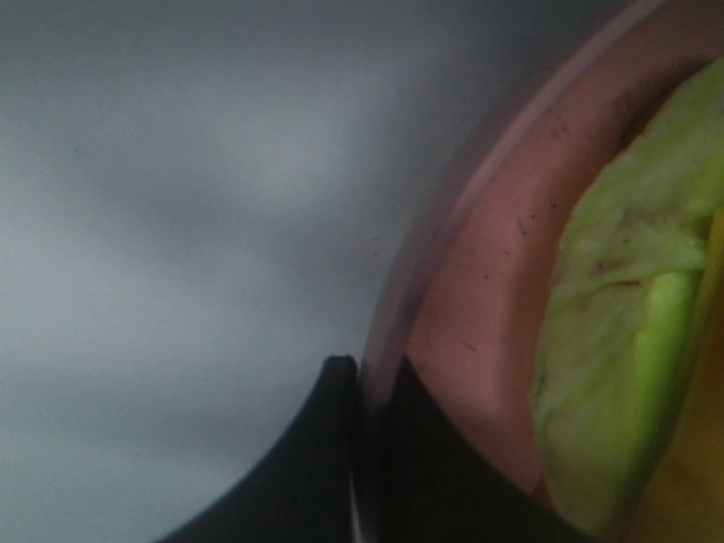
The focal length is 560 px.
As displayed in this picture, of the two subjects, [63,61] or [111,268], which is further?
[111,268]

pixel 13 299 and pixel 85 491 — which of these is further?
pixel 85 491

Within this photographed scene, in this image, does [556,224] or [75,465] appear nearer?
[556,224]

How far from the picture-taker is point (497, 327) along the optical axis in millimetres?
128

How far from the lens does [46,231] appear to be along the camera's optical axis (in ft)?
0.60

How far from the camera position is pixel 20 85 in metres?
0.17

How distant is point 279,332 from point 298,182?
0.06 m

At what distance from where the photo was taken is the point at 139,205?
18.9 cm

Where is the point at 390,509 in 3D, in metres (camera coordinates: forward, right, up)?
(0.088, 0.005, -0.040)

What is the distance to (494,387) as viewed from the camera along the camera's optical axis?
0.13 m

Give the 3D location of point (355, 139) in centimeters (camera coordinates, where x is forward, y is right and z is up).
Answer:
(20.3, -0.2, 4.0)

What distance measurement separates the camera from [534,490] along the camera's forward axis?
0.14 metres

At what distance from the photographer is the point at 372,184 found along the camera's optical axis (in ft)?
0.69

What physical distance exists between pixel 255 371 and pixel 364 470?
127 millimetres

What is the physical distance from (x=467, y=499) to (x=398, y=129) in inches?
6.18

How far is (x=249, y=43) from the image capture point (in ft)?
0.61

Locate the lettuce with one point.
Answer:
[611, 306]

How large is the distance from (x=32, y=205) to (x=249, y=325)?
82 mm
